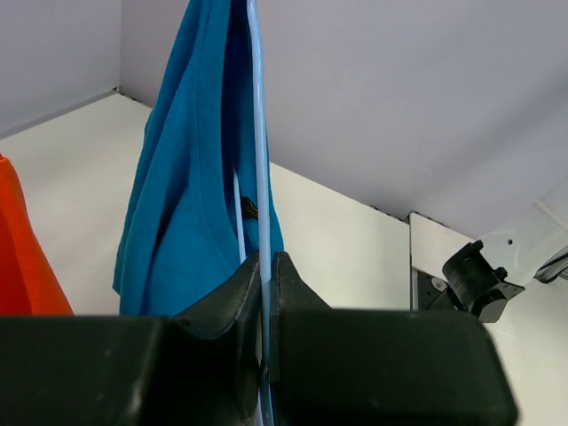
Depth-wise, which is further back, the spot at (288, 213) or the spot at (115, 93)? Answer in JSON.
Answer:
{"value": "spot at (115, 93)"}
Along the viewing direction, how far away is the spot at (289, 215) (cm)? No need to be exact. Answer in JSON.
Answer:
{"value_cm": 63}
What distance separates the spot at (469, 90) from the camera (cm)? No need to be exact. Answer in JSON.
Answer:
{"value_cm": 62}
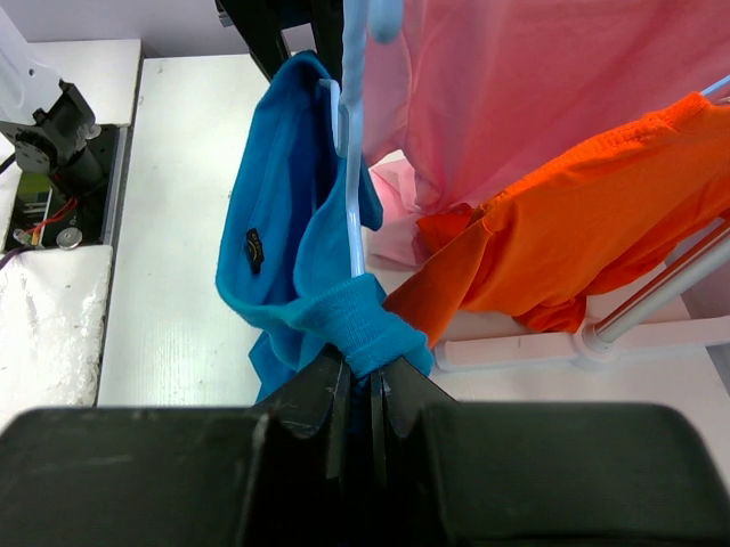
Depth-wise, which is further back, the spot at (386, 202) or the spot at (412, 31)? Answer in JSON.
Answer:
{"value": "spot at (386, 202)"}
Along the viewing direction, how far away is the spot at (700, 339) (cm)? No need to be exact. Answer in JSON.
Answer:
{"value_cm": 53}
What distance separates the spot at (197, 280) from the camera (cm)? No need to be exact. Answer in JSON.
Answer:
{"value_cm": 54}
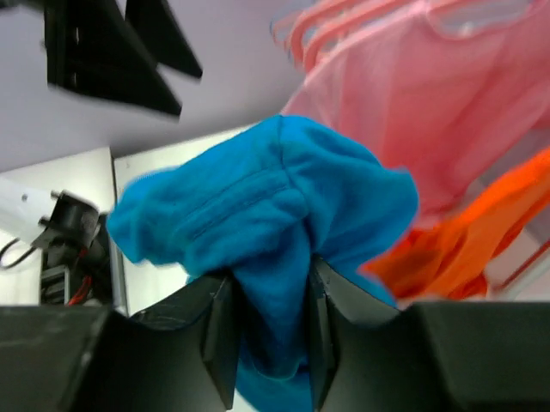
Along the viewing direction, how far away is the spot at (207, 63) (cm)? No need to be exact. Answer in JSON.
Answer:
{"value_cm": 69}
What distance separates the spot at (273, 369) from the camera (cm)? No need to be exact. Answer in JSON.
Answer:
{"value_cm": 12}
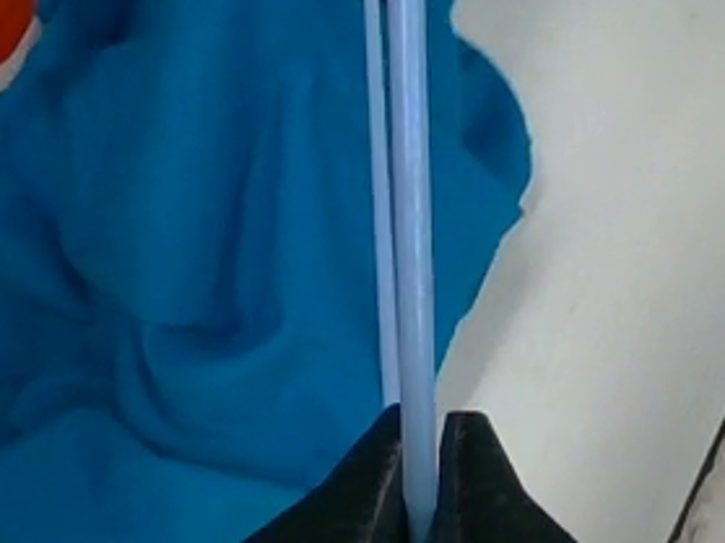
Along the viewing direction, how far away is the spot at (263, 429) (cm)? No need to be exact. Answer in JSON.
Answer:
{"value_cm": 31}
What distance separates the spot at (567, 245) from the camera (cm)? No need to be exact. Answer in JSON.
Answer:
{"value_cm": 42}
